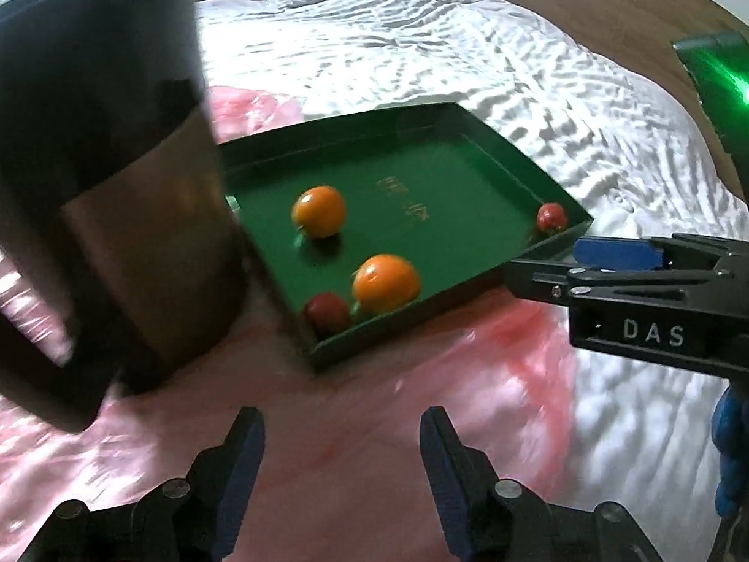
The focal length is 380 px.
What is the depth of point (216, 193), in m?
0.182
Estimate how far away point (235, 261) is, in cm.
23.3
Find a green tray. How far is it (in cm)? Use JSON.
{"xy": [437, 191], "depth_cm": 33.3}
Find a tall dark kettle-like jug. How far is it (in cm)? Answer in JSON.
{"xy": [59, 97], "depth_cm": 7.3}
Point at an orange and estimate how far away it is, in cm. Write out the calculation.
Pixel: (386, 283)
Edges: (354, 297), (414, 267)
Apparent size = sqrt((414 - 354)^2 + (297 - 267)^2) = 67 px
Physical size ≈ 4.3 cm
Depth = focal length * physical size / apparent size = 380 * 4.3 / 67 = 24.4 cm
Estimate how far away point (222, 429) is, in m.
0.195
